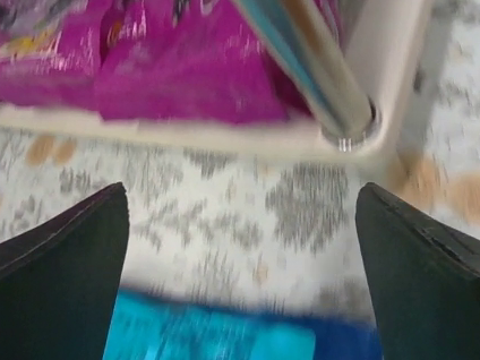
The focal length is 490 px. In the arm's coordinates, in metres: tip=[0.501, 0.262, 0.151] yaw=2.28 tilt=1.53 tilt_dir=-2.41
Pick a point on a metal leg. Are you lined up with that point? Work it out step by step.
Metal leg: pixel (268, 6)
Spot straight below the gripper: (377, 318)
Gap right in the picture ≈ 0.019 m, ignoring height (the point only appears left of the landing spot because of the viewpoint)
Gap up in the picture ≈ 0.063 m
Picture right, in the arm's axes = (cos(yaw), sin(yaw)) = (cos(2.28), sin(2.28)) = (-0.651, 0.759)
Picture up, in the arm's axes = (-sin(yaw), cos(yaw)) = (-0.759, -0.651)
Move = gap right * picture right + gap up * picture up = 0.019 * (-0.651, 0.759) + 0.063 * (-0.759, -0.651) = (-0.060, -0.027) m
New position = tip + move = (0.501, 0.262) + (-0.060, -0.027) = (0.441, 0.235) m
Distance to move = sqrt((-0.060)^2 + (-0.027)^2) = 0.066 m
Lined up (within 0.02 m)? 0.066 >= 0.02, so no
